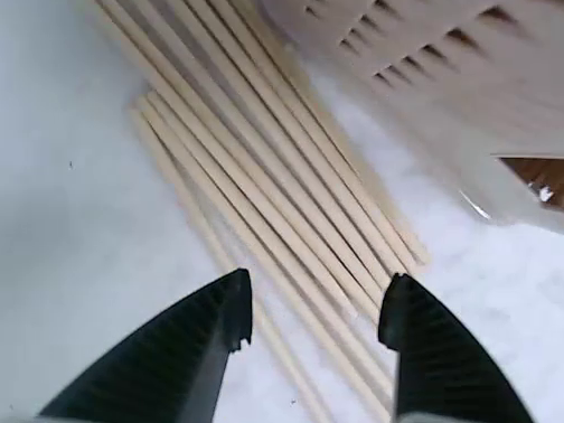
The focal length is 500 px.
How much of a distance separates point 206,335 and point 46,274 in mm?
129

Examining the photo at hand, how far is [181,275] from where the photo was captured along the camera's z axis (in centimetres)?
21.1

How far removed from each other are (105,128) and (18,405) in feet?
0.40

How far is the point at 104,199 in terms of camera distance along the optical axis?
0.20 m

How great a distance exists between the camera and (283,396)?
0.720ft

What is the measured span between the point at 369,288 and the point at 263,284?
4.5 cm

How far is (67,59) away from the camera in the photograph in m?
0.20

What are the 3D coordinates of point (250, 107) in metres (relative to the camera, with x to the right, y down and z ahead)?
(-0.013, -0.042, 0.204)

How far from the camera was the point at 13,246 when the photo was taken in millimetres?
204

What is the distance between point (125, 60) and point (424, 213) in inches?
5.42

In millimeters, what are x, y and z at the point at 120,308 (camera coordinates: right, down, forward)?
(-67, 40, 210)

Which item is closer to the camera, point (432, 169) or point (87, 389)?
point (87, 389)

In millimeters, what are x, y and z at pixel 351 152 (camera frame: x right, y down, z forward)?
(29, -24, 210)

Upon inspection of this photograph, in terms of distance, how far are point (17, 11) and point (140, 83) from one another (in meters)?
0.06

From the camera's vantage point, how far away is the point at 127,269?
0.685 feet

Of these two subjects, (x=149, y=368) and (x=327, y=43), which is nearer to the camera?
(x=149, y=368)

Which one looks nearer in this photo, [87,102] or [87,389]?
[87,389]

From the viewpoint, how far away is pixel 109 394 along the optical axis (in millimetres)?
87

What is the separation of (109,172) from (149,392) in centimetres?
13.3

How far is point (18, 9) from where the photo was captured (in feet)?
0.65

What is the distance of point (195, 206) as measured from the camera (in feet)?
0.68
